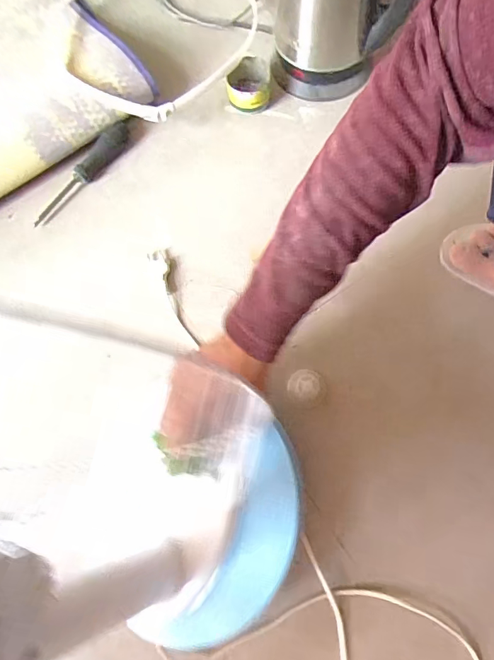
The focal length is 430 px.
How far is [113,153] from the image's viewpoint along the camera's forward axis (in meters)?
0.586

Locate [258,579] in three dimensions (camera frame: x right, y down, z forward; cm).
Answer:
(1.1, 23.9, 40.9)

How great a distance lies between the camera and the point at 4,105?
0.546m

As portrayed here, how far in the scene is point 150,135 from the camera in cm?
60.0

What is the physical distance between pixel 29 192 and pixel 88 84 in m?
0.161

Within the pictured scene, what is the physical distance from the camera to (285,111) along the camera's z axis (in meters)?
0.628

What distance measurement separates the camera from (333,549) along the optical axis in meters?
0.472

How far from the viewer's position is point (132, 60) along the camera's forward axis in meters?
0.583

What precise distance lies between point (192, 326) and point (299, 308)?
245 millimetres

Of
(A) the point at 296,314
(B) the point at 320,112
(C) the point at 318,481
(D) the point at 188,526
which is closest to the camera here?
(A) the point at 296,314

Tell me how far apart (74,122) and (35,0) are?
26.0cm

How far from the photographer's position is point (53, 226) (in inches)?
23.10

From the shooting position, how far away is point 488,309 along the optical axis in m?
0.540

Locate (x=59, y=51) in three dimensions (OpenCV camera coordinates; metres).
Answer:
(-0.272, -0.404, 0.619)

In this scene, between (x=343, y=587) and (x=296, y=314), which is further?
(x=343, y=587)

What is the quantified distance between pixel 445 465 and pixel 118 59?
0.672 metres

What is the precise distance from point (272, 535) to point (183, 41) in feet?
2.327

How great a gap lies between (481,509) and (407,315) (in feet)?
0.786

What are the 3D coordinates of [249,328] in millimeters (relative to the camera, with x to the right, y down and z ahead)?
(2, -1, 338)

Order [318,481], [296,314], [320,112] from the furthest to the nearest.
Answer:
[320,112] → [318,481] → [296,314]

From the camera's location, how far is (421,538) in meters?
0.483

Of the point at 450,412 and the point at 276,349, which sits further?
the point at 450,412

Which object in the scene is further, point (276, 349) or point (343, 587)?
point (343, 587)
